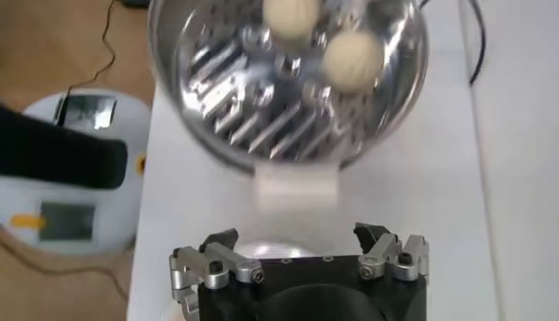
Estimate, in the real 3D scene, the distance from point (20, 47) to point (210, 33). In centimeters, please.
About 140 cm, straight-line.
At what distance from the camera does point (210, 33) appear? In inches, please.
The depth is 14 in.
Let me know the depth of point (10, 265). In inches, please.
Roughly 42 in.
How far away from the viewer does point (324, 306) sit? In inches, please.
Estimated at 5 in.
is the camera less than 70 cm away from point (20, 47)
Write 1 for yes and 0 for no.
0
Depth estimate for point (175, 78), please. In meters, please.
Close to 0.33 m.
